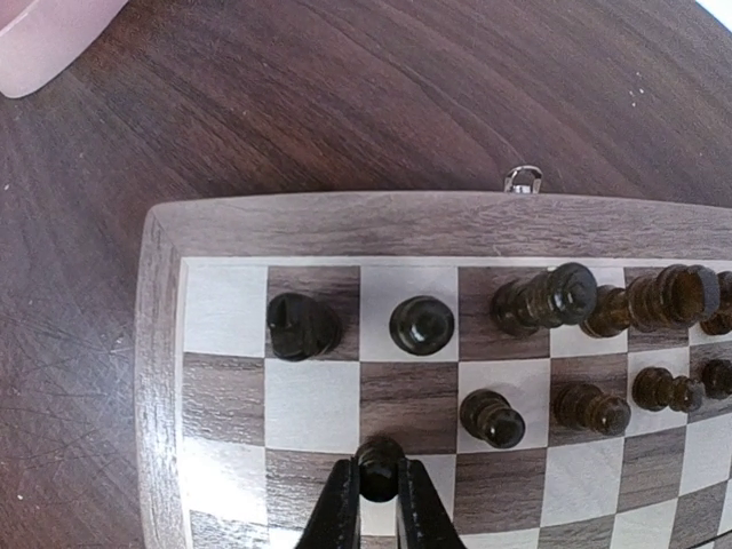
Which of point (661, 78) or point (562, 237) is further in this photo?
point (661, 78)

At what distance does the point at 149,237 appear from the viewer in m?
0.13

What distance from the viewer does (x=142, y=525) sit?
134 millimetres

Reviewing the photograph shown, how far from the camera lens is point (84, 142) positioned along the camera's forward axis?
0.557 ft

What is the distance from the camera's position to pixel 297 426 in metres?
0.12

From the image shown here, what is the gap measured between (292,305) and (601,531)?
0.434 ft

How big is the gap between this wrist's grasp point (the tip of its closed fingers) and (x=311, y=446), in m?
0.03

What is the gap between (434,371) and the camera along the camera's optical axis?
116 millimetres

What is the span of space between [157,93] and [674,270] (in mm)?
230

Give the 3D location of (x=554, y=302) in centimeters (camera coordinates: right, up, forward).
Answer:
(3.8, -0.6, 7.5)

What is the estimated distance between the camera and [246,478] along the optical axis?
113mm

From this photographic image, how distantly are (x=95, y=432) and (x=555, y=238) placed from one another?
215 millimetres

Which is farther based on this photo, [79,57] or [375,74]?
[79,57]

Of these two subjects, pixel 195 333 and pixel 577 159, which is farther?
pixel 577 159

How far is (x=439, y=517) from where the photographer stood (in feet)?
0.21

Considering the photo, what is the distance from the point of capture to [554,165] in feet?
0.49

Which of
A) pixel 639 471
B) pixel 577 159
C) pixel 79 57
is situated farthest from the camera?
pixel 79 57

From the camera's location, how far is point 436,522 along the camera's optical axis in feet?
0.21

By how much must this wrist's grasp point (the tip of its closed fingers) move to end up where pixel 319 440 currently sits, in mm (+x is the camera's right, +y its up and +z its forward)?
(-18, 1, 22)

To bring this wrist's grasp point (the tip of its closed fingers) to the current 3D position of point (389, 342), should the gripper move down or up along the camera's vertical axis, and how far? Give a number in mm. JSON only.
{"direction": "up", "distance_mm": 33}

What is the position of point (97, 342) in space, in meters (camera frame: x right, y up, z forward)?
(-0.129, -0.034, 0.150)

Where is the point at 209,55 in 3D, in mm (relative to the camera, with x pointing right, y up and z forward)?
(-86, 114, 172)

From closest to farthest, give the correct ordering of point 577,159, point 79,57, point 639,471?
point 639,471
point 577,159
point 79,57

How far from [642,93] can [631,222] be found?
94 mm

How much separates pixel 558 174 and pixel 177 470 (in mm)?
190

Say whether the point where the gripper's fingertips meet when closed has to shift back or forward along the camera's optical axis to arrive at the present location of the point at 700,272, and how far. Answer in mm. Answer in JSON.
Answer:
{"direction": "back", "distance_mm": 28}

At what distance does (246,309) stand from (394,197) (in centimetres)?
6.1
